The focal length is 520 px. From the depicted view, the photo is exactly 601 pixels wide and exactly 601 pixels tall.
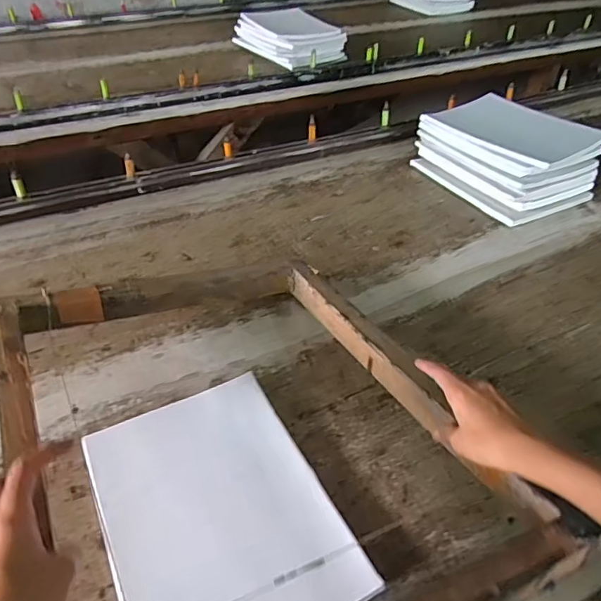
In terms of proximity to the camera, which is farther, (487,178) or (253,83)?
(253,83)

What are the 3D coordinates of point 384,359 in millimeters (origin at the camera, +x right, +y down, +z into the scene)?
(93, 65, 584)

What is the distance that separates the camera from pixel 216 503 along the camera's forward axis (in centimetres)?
51.2

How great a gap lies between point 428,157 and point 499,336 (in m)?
0.48

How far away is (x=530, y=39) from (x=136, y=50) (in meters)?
1.29

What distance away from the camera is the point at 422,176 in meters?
1.05

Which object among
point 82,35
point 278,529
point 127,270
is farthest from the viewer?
point 82,35

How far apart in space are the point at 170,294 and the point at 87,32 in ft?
4.83

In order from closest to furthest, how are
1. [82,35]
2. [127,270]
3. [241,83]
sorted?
[127,270]
[241,83]
[82,35]

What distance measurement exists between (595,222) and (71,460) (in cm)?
92.1

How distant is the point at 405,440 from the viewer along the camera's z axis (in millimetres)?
587

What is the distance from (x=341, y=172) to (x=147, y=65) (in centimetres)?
82.1

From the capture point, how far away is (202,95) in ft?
4.28

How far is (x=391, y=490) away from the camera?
54.3cm

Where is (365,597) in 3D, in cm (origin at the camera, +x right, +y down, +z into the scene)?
(5.4, 25.1, 44.9)

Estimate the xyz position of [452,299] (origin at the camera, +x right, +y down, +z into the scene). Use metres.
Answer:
(0.222, -0.002, 0.768)

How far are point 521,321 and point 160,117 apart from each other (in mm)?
988

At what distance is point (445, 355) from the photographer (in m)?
0.70

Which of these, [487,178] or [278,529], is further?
[487,178]

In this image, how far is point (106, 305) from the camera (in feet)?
2.10

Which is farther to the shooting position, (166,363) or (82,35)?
(82,35)

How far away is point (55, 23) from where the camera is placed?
1770 mm

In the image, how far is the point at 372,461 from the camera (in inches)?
22.42
